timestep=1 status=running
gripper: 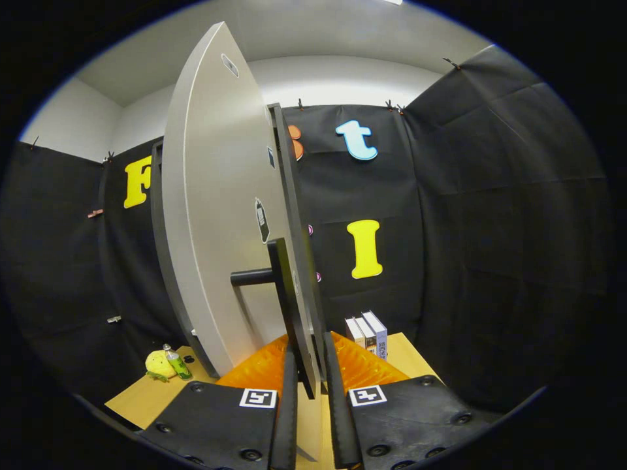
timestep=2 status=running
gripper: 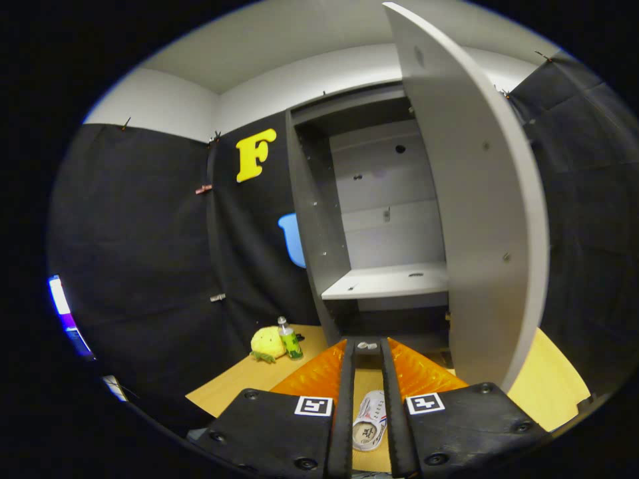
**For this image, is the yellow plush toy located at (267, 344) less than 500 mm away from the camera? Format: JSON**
{"value": false}

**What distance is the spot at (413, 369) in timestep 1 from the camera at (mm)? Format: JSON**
{"value_mm": 533}

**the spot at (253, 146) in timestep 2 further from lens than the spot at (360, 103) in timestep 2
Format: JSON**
{"value": true}

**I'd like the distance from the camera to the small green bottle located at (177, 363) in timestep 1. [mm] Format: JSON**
{"value_mm": 521}

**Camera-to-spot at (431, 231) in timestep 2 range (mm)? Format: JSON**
{"value_mm": 662}

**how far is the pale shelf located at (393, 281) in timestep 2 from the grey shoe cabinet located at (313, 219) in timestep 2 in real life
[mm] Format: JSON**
{"value_mm": 281}

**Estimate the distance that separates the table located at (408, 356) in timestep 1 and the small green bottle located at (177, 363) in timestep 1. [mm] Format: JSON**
{"value_mm": 865}

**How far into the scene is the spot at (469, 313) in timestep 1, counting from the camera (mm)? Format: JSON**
{"value_mm": 689}

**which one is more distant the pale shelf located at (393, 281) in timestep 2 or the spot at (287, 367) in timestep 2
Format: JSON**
{"value": "spot at (287, 367) in timestep 2"}

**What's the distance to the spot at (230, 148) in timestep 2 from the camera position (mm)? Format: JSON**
{"value_mm": 1122}

